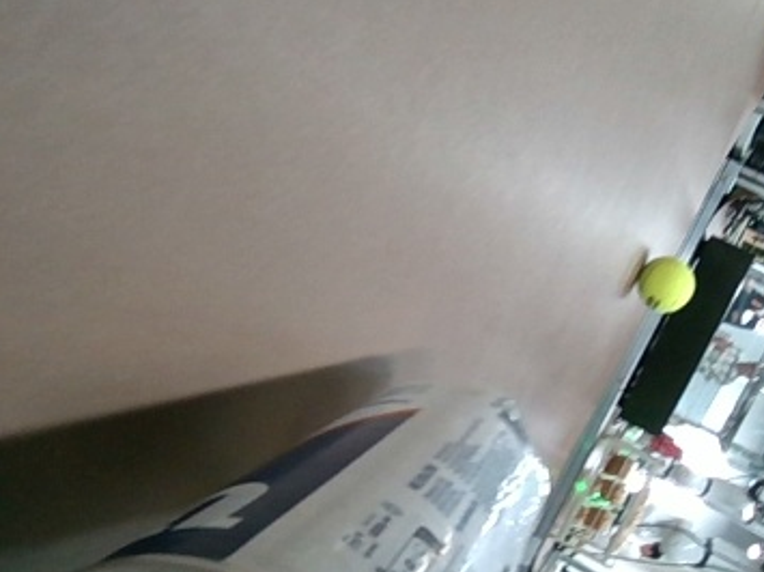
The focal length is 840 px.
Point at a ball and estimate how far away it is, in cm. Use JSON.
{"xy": [668, 280], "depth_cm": 101.5}
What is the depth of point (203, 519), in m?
0.14
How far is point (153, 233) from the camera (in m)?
0.15
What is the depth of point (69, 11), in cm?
10.8
